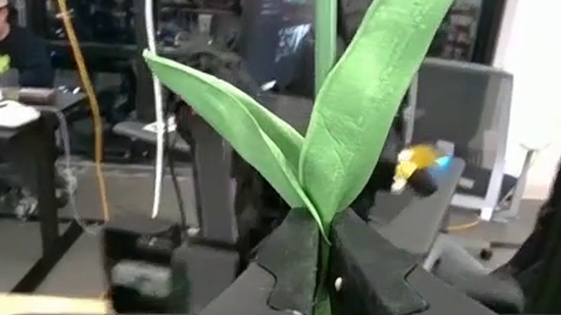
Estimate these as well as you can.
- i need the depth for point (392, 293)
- 6 cm
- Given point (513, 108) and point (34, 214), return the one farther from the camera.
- point (34, 214)
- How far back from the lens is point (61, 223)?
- 247 cm
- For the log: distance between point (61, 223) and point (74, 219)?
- 8 cm
